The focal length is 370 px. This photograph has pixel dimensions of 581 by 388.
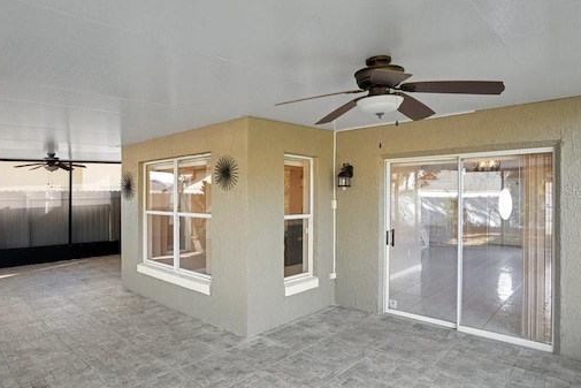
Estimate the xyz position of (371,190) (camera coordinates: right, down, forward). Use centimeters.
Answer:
(107, -5, 501)

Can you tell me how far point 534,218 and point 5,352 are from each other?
5.78 m

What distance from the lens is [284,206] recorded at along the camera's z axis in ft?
15.7

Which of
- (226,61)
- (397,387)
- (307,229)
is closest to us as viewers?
(226,61)

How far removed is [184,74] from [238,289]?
8.27 feet

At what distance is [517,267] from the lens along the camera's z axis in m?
4.23

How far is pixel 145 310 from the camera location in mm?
5094

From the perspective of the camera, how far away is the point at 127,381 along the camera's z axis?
3.12 meters

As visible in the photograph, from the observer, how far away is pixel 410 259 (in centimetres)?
511

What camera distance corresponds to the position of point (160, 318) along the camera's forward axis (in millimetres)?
4776

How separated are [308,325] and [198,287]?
4.89ft

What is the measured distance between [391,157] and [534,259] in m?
1.92

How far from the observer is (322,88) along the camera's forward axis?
10.4 feet

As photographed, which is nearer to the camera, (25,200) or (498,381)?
(498,381)

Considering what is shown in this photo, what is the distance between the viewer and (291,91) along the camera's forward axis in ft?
10.6

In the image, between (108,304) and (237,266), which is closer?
(237,266)

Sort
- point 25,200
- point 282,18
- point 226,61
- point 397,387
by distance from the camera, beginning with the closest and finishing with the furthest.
point 282,18 < point 226,61 < point 397,387 < point 25,200

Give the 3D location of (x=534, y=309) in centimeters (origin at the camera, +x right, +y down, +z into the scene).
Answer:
(258, 122, 410)

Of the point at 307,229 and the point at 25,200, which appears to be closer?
the point at 307,229

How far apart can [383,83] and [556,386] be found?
2.94m

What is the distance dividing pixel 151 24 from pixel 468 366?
3.82 metres

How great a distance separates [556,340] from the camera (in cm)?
383

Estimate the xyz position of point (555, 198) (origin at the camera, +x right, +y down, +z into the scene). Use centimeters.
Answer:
(263, 5, 385)
